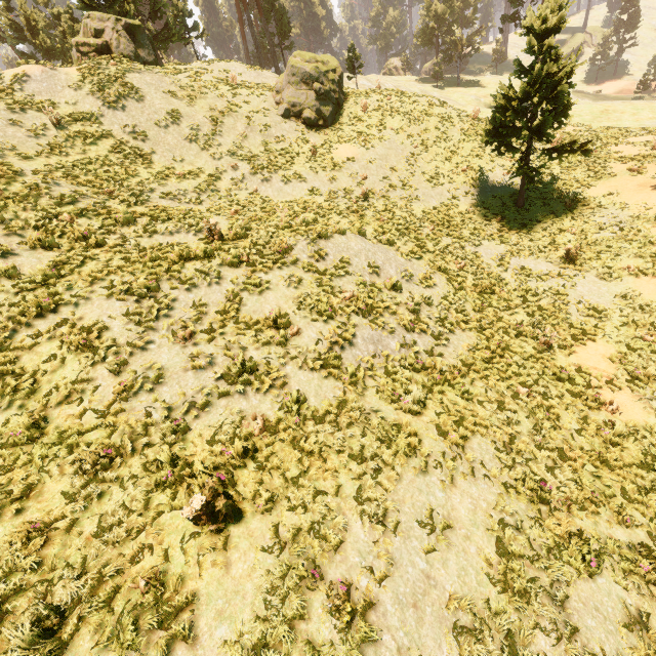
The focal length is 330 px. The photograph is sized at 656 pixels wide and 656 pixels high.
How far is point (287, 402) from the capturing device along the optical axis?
7.09m

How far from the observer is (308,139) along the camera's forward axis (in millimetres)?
19719

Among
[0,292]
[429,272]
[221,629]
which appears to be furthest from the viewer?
[429,272]

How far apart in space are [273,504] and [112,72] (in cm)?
2254

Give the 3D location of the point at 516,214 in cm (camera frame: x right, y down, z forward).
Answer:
(1064, -640, 1855)

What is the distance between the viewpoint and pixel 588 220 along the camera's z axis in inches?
647

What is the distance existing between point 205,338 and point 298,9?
99.3 metres

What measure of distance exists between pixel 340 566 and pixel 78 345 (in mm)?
7002

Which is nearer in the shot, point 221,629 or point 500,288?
point 221,629

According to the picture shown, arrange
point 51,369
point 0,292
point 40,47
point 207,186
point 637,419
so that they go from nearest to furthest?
point 51,369 < point 0,292 < point 637,419 < point 207,186 < point 40,47

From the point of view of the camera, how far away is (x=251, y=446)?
5984 mm

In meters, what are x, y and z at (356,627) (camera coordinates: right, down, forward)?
(0.37, 3.96, 4.33)

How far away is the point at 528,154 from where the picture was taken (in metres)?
17.1

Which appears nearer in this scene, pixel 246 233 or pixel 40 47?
pixel 246 233

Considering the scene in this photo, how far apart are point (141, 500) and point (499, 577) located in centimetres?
583

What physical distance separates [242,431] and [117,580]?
2.73 m

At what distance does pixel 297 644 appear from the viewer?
4.14m

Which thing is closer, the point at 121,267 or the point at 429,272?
the point at 121,267

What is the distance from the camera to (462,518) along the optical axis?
19.3ft

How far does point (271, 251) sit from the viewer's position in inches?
434

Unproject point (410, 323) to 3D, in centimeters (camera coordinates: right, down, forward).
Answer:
(258, -14, 1025)

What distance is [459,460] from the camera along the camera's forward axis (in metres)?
6.83

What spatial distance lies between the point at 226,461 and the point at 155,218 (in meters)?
9.81
